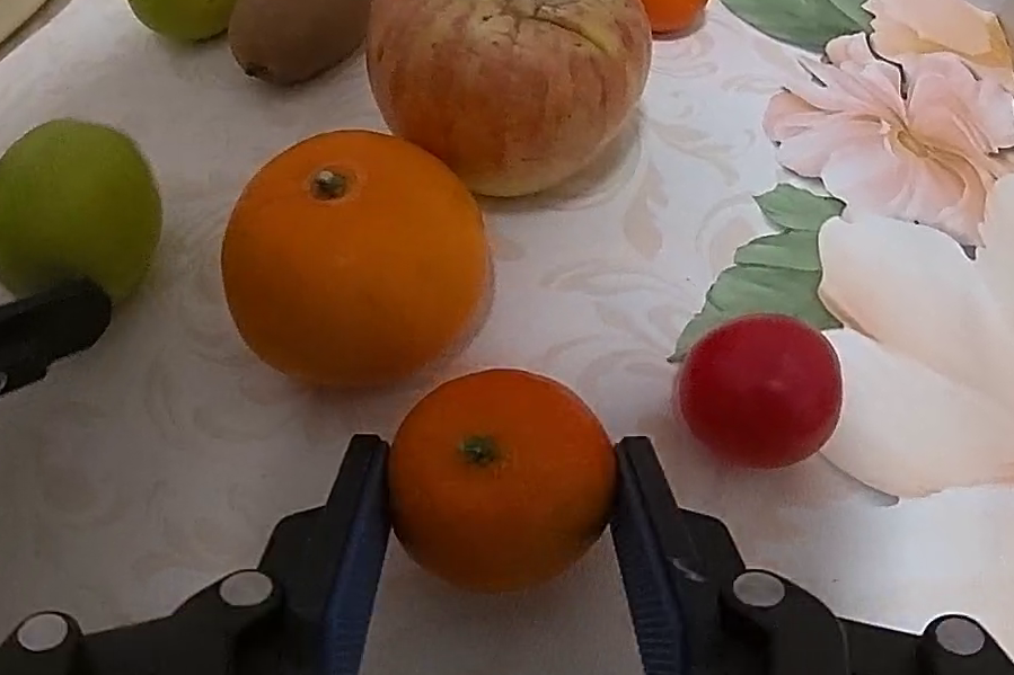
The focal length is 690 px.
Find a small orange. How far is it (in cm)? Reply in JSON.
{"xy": [502, 472], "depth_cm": 9.9}
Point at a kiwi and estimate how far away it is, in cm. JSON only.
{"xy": [301, 10], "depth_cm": 20.1}
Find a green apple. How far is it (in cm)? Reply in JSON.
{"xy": [70, 198], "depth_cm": 14.2}
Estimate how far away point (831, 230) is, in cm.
16.7
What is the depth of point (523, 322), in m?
0.160
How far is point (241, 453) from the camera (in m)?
0.145
